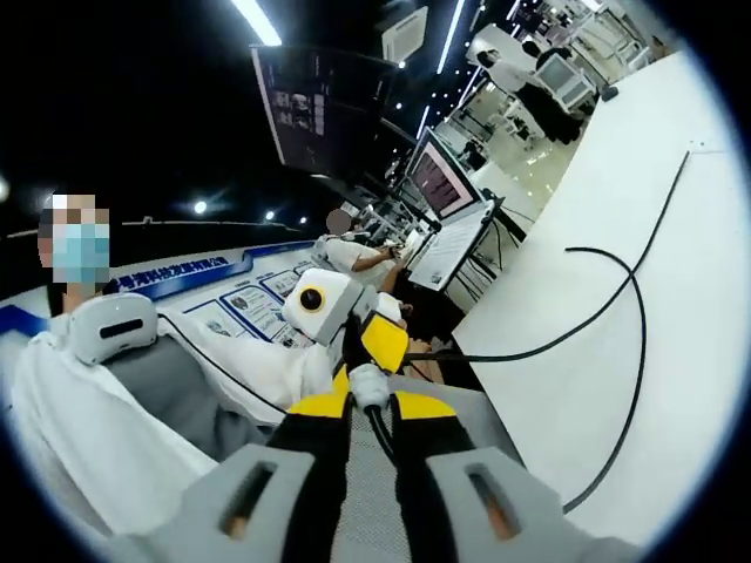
[request] Determine the physical width of the gland located at x=366, y=382.
[reply] 0.020 m
